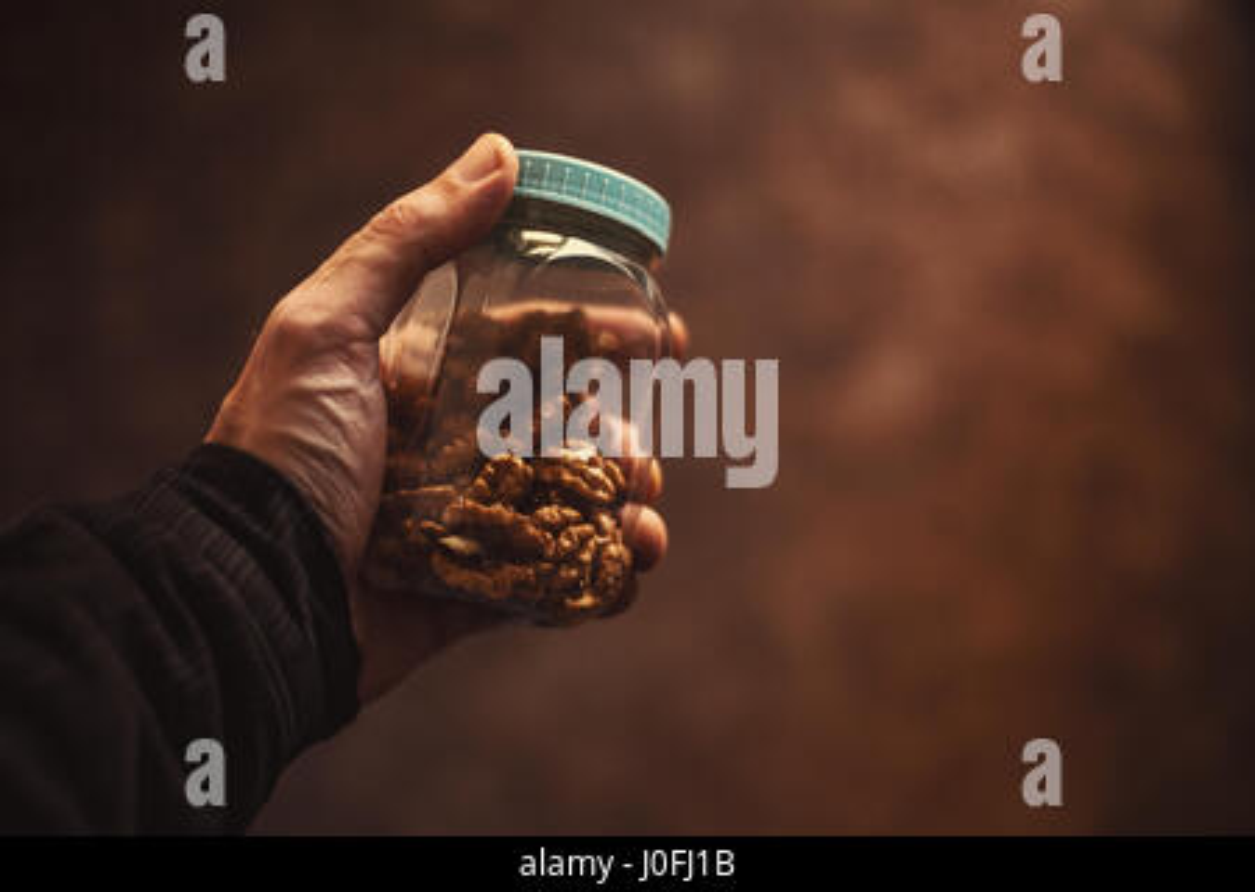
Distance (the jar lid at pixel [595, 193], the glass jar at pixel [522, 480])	0.09 m
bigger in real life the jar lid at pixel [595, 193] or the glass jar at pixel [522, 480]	the glass jar
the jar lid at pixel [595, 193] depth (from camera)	0.42 m
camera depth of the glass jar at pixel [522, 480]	0.41 m
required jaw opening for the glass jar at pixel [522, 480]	0.07 m
